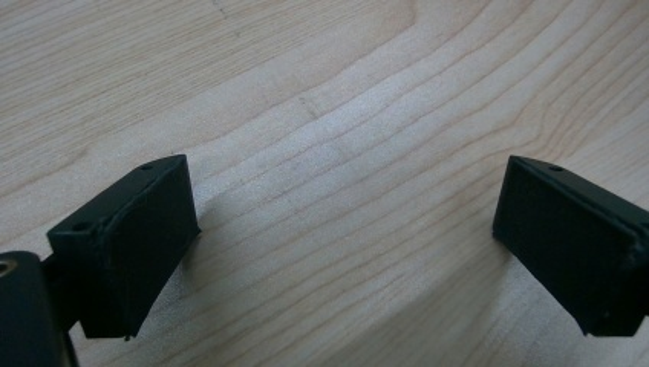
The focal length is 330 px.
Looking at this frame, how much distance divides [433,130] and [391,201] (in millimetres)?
32

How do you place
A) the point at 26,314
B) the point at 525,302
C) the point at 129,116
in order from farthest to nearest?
1. the point at 129,116
2. the point at 525,302
3. the point at 26,314

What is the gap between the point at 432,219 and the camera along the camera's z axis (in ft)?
0.35

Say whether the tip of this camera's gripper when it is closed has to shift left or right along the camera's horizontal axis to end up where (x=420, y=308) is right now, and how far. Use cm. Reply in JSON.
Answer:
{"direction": "right", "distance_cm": 2.3}

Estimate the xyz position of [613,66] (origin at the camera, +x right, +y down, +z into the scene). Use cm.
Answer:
(11.3, -4.6, 12.9)

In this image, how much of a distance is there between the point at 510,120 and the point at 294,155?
0.08 m

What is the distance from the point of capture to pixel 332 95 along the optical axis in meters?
0.12

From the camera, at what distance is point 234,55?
0.13m

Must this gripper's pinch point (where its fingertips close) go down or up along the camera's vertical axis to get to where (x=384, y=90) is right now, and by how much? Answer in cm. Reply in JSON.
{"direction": "up", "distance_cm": 3.0}

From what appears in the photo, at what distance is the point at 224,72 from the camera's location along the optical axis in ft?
0.42

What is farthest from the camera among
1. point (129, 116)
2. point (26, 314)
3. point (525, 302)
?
point (129, 116)

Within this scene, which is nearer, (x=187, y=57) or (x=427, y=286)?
(x=427, y=286)

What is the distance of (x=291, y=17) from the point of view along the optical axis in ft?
0.46

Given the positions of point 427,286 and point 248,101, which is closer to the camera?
point 427,286

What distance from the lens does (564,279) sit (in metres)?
0.07

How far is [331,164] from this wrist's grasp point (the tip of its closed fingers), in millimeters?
6

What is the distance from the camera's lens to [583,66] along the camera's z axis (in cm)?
12.9

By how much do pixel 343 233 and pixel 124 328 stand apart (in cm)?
6.2

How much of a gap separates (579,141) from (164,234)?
0.14m

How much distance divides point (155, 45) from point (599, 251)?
0.16 m

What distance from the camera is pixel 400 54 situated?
0.13 m

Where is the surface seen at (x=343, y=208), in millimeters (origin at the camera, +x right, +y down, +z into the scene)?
(6, 8, 107)

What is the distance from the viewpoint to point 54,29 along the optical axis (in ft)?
0.44

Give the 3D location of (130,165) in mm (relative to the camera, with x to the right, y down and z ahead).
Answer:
(-66, -6, 113)

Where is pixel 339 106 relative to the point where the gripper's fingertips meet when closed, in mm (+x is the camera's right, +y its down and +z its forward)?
(1, -24, 14)

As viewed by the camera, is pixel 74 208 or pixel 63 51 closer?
pixel 74 208
